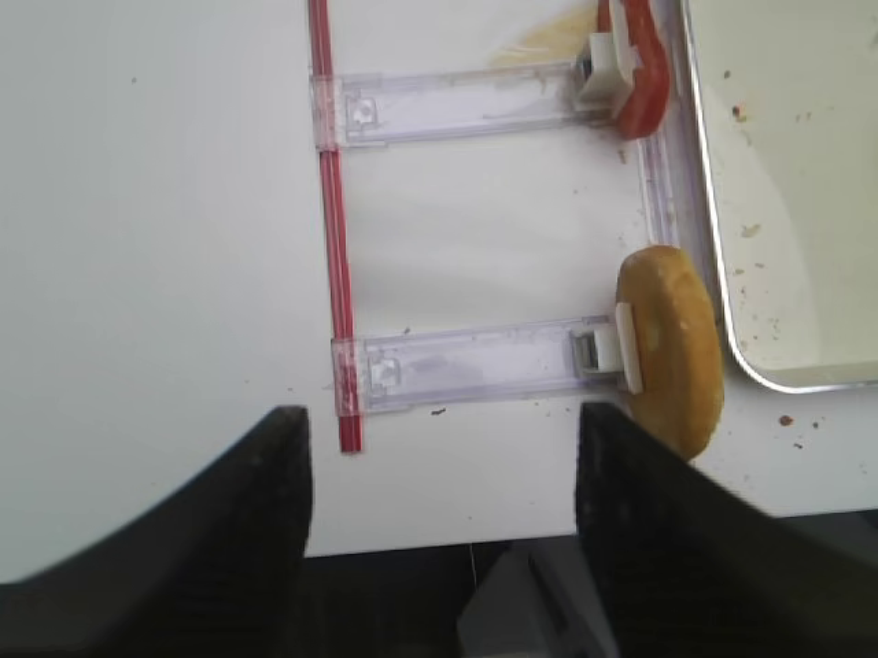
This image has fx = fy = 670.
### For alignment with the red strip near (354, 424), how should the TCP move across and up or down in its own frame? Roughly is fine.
To line the gripper up with the red strip near (354, 424) in its own frame, it should move 0.04 m left and 0.11 m down.

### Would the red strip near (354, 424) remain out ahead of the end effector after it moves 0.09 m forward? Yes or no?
yes

